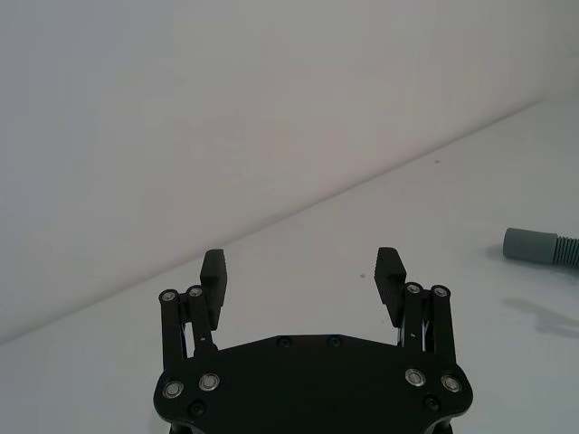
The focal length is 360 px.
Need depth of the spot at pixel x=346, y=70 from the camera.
Around 0.461 meters
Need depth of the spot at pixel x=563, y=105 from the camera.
Around 0.674 meters
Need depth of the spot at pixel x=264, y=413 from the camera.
Around 0.093 meters
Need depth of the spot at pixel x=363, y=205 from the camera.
Around 0.510 meters
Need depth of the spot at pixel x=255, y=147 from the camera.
Around 0.438 meters
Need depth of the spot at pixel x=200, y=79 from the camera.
Around 0.377 meters
